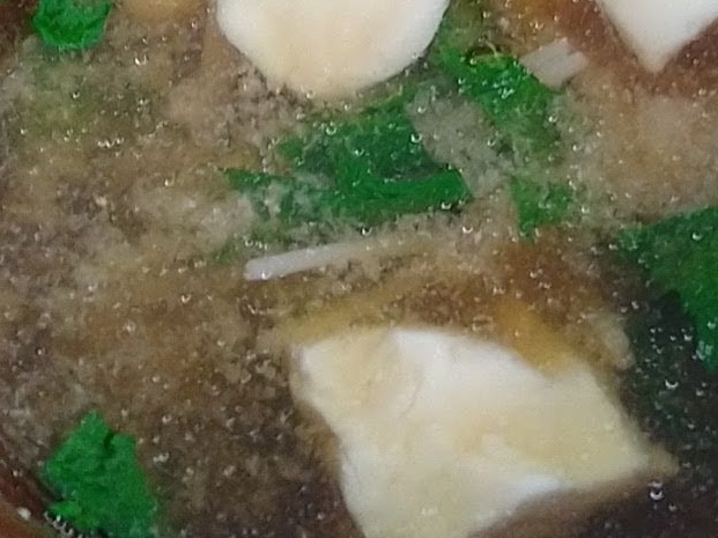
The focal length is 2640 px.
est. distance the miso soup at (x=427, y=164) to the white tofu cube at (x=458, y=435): 2.8 cm.
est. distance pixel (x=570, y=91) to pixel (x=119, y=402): 4.5 cm.
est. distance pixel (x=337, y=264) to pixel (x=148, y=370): 1.7 cm.
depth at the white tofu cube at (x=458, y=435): 19.4 cm.
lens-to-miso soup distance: 21.5 cm.
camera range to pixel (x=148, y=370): 20.6 cm.
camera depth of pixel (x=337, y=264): 21.0 cm.
